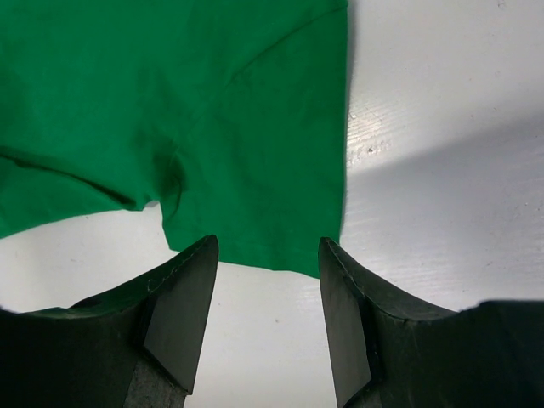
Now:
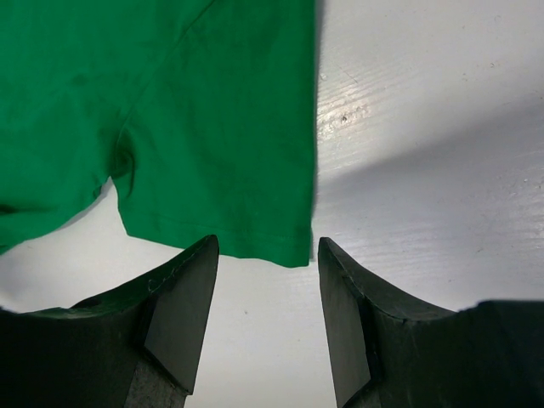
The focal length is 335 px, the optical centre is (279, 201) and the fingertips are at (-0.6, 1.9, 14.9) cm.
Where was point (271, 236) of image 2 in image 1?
[303, 251]
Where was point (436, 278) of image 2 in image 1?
[451, 289]
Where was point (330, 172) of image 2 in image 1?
[357, 194]
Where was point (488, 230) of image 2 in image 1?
[496, 246]
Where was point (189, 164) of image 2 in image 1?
[232, 187]
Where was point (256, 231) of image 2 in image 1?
[290, 246]
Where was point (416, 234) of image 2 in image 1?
[433, 249]
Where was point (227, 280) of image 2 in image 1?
[261, 291]
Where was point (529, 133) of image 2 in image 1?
[528, 164]
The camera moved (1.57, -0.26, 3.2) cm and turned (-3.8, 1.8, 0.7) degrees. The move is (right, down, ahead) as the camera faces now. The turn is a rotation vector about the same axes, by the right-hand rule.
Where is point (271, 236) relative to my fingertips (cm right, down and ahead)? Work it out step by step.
Same point in image 1: (303, 251)
Lens distortion: small
Without the rotation = (303, 251) rotated by (3.8, -1.8, -0.7) degrees = (293, 228)
Disparity in x = 293 - 271 = 22 px
Pixels from centre = 293 - 279 = 14 px
Depth = (focal length * move right - pixels from centre * move ahead) / disparity = (335 * 1.57 - 14 * 3.2) / 22 = (525.95 - 44.8) / 22 = 481.15 / 22 = 21.9 cm
Right of the camera = (x - centre x) * depth / focal length = (271 - 279) * 21.9 / 335 = -0.5 cm
Down from the camera = (y - centre y) * depth / focal length = (236 - 201) * 21.9 / 335 = 2.3 cm
From the fingertips = (right, down, depth) - fingertips = (-0.5, 2.3, 21.9) - (-0.6, 1.9, 14.9) = (0.1, 0.4, 7.0) cm
Would the fingertips close on that exact spot? no
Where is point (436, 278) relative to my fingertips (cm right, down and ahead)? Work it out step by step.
Same point in image 1: (451, 289)
Lens distortion: small
Without the rotation = (451, 289) rotated by (3.8, -1.8, -0.7) degrees = (436, 263)
Disparity in y = 263 - 278 = -15 px
Pixels from centre = 263 - 201 = 62 px
Depth = (focal length * move down - pixels from centre * move ahead) / disparity = (335 * (-0.26) - 62 * 3.2) / (-15) = (-87.1 - 198.4) / (-15) = -285.5 / (-15) = 19.0 cm
Right of the camera = (x - centre x) * depth / focal length = (436 - 279) * 19.0 / 335 = 8.9 cm
Down from the camera = (y - centre y) * depth / focal length = (278 - 201) * 19.0 / 335 = 4.4 cm
From the fingertips = (right, down, depth) - fingertips = (8.9, 4.4, 19.0) - (-0.6, 1.9, 14.9) = (9.5, 2.5, 4.1) cm
Would the fingertips close on that exact spot? no
